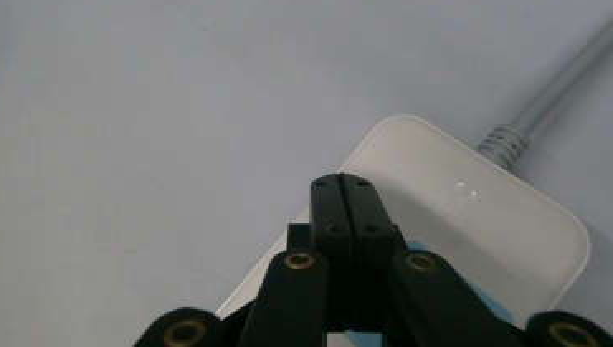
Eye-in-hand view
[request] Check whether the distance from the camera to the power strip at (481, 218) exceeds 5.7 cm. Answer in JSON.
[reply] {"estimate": true}
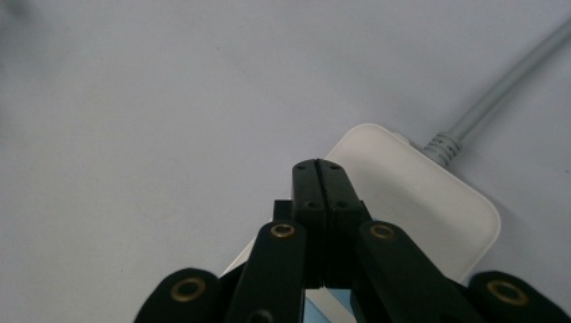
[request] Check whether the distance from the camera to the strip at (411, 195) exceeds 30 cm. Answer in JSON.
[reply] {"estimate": false}
